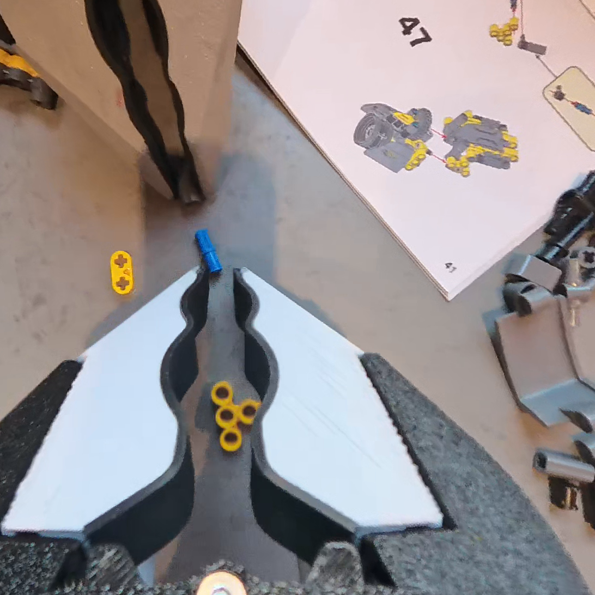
The depth at the bench seen at (19, 190) is 15.0 cm.
From the viewpoint, the blue pin seen at (207, 249) is farther than point (362, 502) by approximately 8.5 cm.
In the real scene, the bench seen at (19, 190) and point (62, 416) are separated by 11.5 cm, point to point.
The depth of point (62, 416) is 7.4 cm.
The straight-line distance between the blue pin seen at (207, 249) and point (390, 503) is 10.8 cm.
The range from the camera to point (390, 503) is 6.9 cm.
From the lens, point (385, 293) is about 16.7 cm away.
Point (504, 508) lies at roughly 7.1 cm from the camera.
